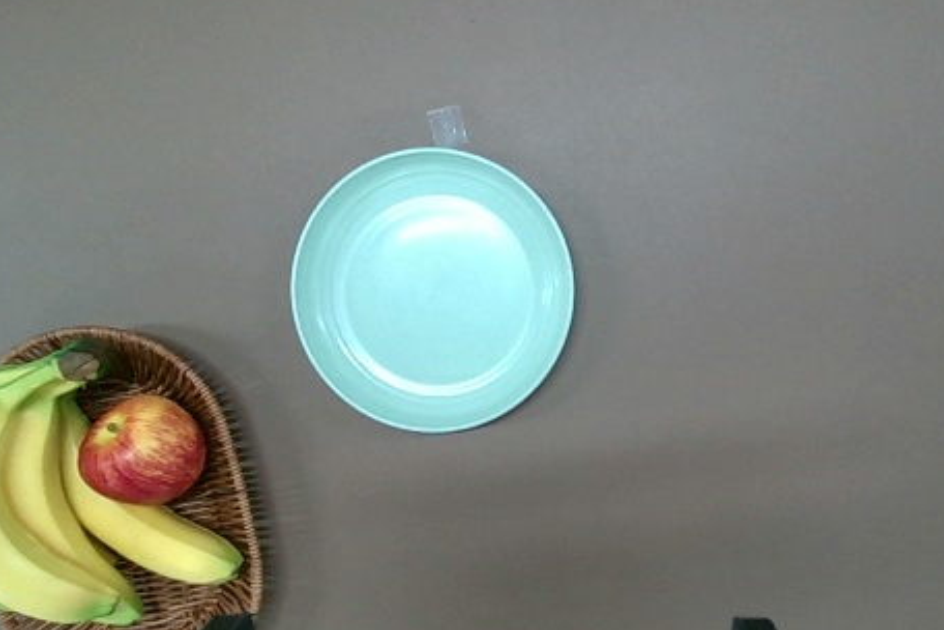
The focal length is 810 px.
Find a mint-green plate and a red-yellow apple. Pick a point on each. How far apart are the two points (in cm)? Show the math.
Mint-green plate: pixel (431, 268), depth: about 57.6 cm
Red-yellow apple: pixel (141, 454), depth: about 52.4 cm
Gap in the image plane: about 22.3 cm
Depth gap = 57.6 - 52.4 = 5.2 cm
Distance = sqrt(gap in the image plane^2 + depth gap^2) = sqrt(22.3^2 + 5.2^2) = 22.9 cm
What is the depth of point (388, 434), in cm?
59.3
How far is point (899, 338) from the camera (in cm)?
57.1
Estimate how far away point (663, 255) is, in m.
0.575
